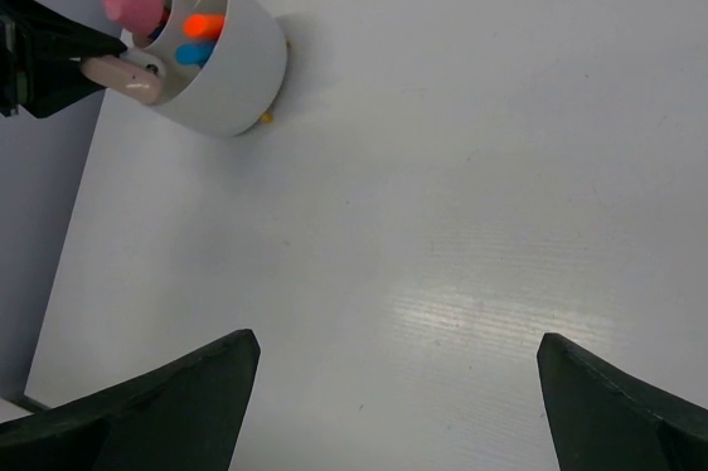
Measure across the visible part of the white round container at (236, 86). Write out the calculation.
Physical size ≈ 13.3 cm
Edge pixels: (197, 130), (264, 10)
Size in pixels = √((264 − 197)² + (130 − 10)²) = 137 px
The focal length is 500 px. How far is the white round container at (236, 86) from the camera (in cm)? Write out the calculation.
Distance from the camera = focal length × physical size ÷ size in pixels = 500 × 13.3 ÷ 137 = 48.5 cm
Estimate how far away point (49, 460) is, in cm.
6.7
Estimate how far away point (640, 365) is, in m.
0.301
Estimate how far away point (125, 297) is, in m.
0.590
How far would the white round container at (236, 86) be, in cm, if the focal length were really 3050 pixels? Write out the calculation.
Distance from the camera = focal length × physical size ÷ size in pixels = 3050 × 13.3 ÷ 137 = 296.1 cm
